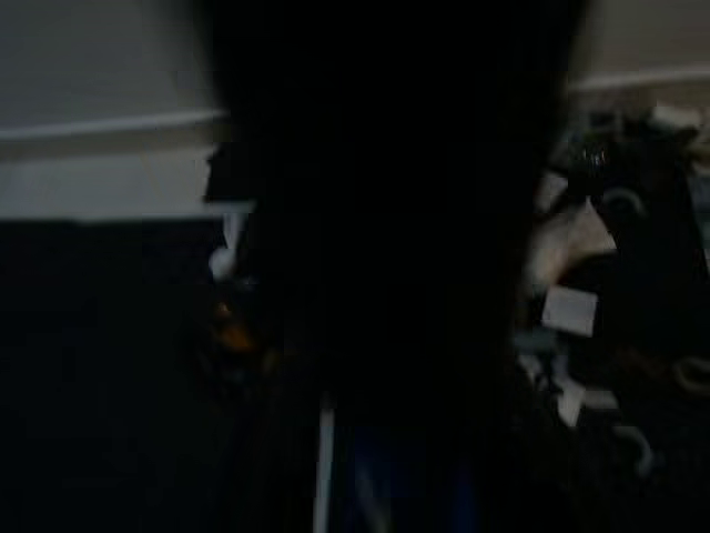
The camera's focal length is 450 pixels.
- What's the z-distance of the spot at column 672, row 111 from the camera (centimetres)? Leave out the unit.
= 67
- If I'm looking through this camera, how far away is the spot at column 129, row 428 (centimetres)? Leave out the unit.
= 70
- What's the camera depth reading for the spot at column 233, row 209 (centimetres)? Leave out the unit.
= 80
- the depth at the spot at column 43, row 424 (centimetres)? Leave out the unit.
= 73
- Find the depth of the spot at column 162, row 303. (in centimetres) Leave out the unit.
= 77
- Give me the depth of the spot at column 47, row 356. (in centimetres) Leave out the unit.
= 78
